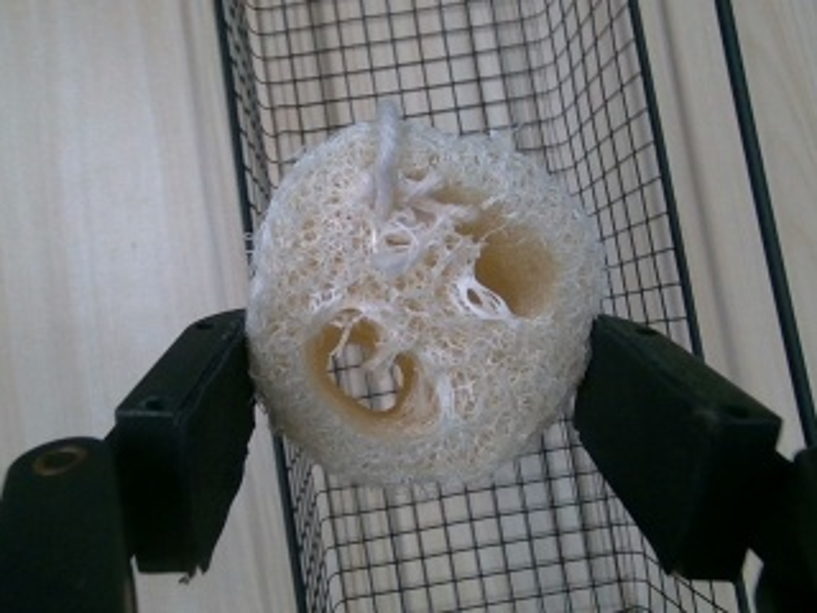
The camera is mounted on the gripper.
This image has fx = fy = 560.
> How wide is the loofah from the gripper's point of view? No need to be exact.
6 cm
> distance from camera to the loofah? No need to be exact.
9 cm
